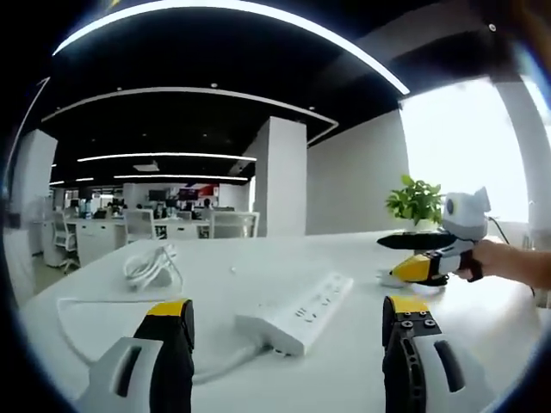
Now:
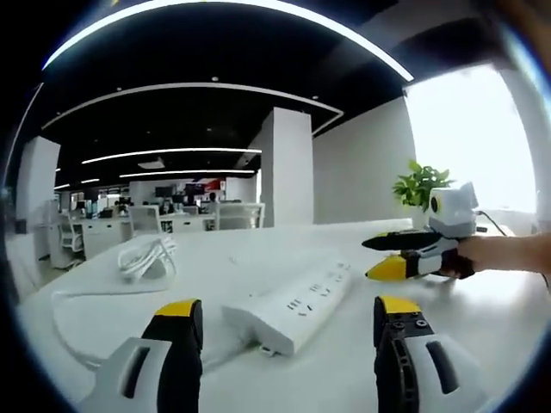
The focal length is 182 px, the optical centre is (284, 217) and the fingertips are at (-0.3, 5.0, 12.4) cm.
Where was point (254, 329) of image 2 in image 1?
[267, 335]
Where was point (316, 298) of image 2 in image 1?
[318, 307]
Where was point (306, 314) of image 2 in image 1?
[312, 321]
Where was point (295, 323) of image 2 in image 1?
[303, 328]
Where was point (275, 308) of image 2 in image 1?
[285, 316]
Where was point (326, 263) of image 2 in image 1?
[325, 275]
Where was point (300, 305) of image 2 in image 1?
[306, 313]
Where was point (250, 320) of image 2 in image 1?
[263, 326]
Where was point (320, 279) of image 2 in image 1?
[320, 289]
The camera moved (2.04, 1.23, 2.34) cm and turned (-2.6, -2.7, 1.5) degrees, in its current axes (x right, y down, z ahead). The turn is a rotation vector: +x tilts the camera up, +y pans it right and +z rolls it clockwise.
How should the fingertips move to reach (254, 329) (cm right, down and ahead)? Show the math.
In image 1: (267, 335)
Lens distortion: too large to triangulate
Depth by eye ≈ 13.8 cm
Right of the camera ≈ -2.6 cm
Down from the camera ≈ 10.0 cm
Offset = (right, down, depth) − fingertips = (-2.6, 10.0, 13.8) − (-0.3, 5.0, 12.4) = (-2.3, 5.0, 1.4) cm
Between the fingers? no
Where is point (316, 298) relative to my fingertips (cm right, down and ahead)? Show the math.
In image 1: (318, 307)
Lens distortion: too large to triangulate
Depth by eye ≈ 18.0 cm
Right of the camera ≈ 3.5 cm
Down from the camera ≈ 8.8 cm
Offset = (right, down, depth) − fingertips = (3.5, 8.8, 18.0) − (-0.3, 5.0, 12.4) = (3.8, 3.8, 5.6) cm
Between the fingers? no
